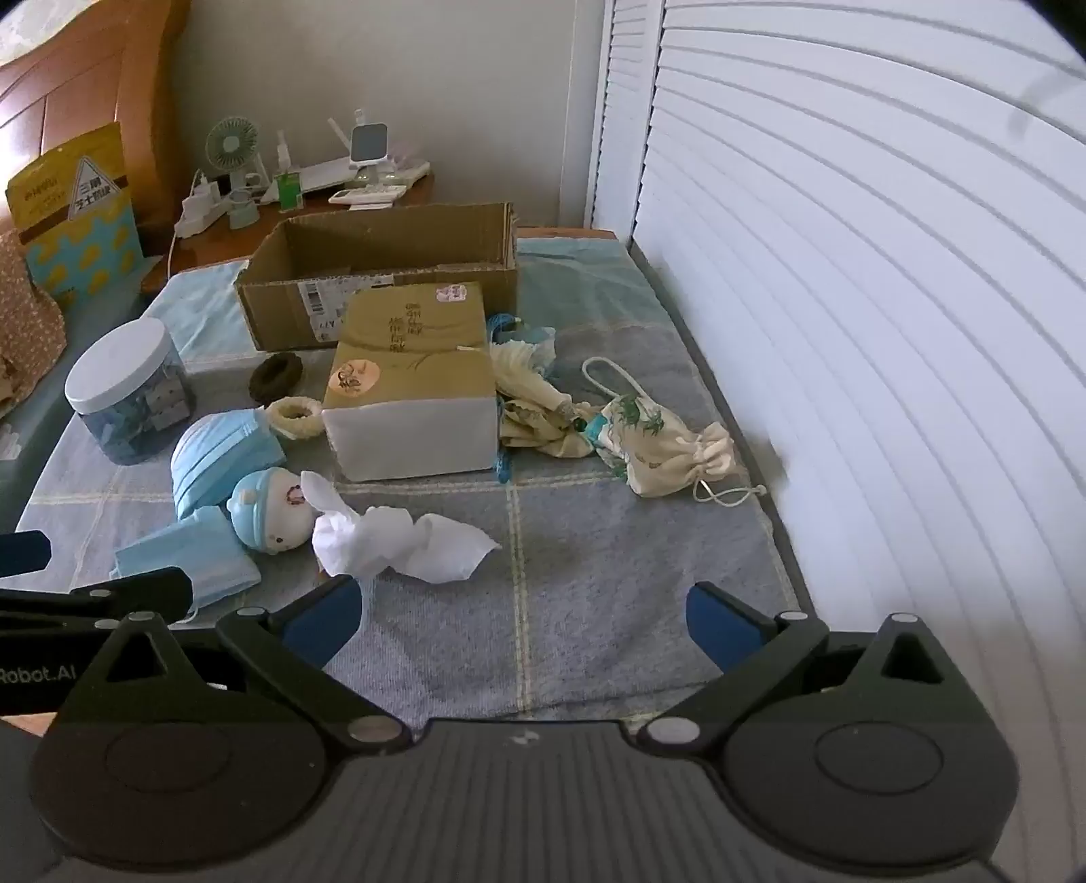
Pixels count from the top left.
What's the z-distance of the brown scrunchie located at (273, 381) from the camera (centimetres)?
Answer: 34.7 centimetres
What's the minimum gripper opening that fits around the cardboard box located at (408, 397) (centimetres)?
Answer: 9.2 centimetres
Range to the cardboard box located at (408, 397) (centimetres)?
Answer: 25.8 centimetres
